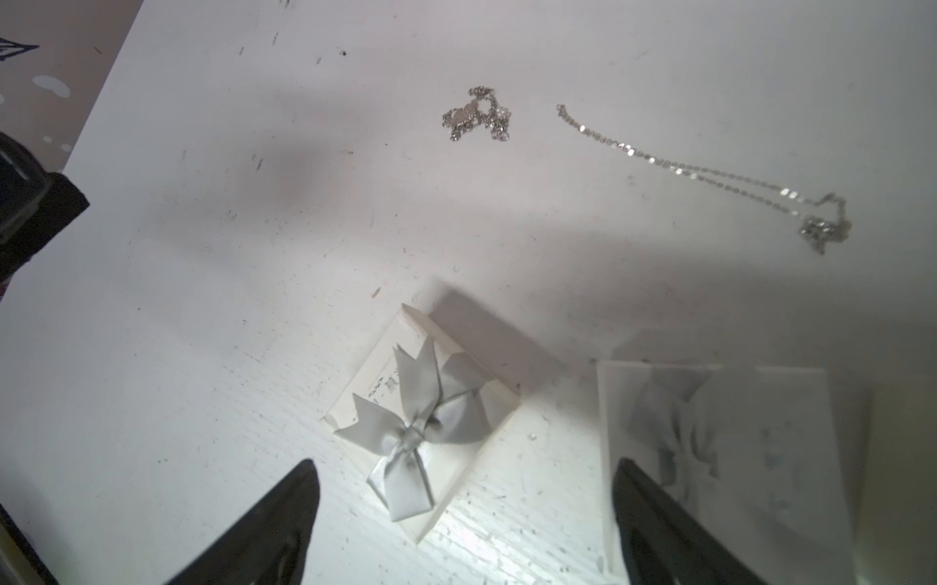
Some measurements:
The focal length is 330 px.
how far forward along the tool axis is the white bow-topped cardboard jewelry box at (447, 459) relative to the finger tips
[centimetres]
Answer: 3.8 centimetres.
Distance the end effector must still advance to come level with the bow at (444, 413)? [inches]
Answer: 1.9 inches.
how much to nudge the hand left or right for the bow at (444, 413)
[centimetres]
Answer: Left 1.1 centimetres.
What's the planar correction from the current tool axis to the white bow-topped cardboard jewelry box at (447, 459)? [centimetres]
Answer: Left 0.9 centimetres and down 4.3 centimetres.
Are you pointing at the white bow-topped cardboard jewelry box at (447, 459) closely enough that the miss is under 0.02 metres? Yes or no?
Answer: No.
